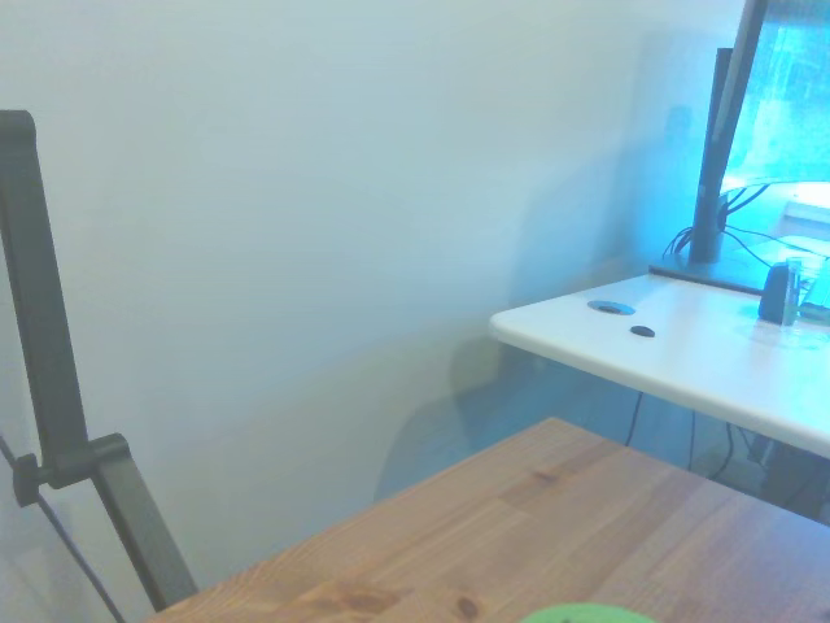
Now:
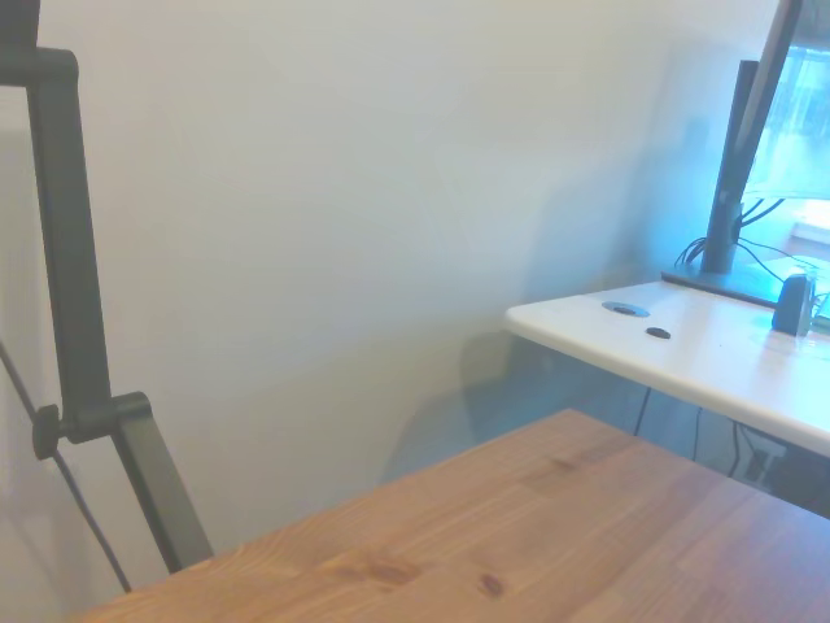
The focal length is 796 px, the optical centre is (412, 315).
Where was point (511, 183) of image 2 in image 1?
[489, 190]
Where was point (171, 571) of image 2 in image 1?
[156, 610]
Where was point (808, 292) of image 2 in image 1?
[792, 282]
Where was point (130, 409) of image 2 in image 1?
[108, 451]
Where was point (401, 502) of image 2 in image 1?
[380, 527]
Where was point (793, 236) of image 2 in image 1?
[785, 216]
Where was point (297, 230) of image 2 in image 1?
[274, 255]
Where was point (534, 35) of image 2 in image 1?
[503, 43]
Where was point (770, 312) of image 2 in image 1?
[757, 300]
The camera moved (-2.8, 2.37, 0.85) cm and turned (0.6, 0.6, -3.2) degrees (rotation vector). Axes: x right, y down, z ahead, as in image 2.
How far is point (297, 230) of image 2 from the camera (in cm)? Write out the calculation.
Match in image 1: (274, 255)
Lens distortion: small
Corrected for the turn = (274, 255) rotated by (-0.6, -0.6, 3.2) degrees = (269, 255)
Disparity in x = 269 - 297 = -28 px
Pixels from centre = 269 - 412 = -143 px
Depth = (focal length * move right - pixels from centre * move ahead) / disparity = (796 * (-2.8) - (-143) * 0.85) / (-28) = (-2228.8 - (-121.55)) / (-28) = -2107.25 / (-28) = 75.3 cm
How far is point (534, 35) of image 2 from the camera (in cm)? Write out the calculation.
Match in image 1: (503, 43)
Lens distortion: small
Corrected for the turn = (503, 43) rotated by (-0.6, -0.6, 3.2) degrees = (509, 58)
Disparity in x = 509 - 534 = -25 px
Pixels from centre = 509 - 412 = 97 px
Depth = (focal length * move right - pixels from centre * move ahead) / disparity = (796 * (-2.8) - 97 * 0.85) / (-25) = (-2228.8 - 82.45) / (-25) = -2311.25 / (-25) = 92.5 cm
